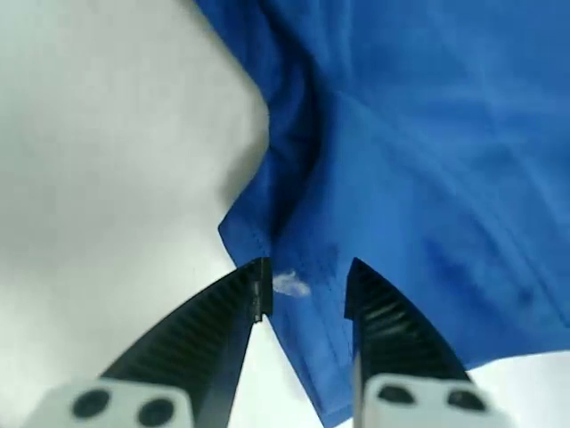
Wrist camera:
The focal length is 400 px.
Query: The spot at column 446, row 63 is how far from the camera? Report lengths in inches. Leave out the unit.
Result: 5.3
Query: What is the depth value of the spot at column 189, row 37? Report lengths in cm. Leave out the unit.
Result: 13.2
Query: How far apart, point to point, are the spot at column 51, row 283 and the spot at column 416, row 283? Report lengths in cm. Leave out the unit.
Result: 14.4
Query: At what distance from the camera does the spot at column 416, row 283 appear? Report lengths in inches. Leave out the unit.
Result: 6.2
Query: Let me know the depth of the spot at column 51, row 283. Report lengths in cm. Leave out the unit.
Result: 16.0
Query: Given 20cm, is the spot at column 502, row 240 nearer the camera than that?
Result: yes
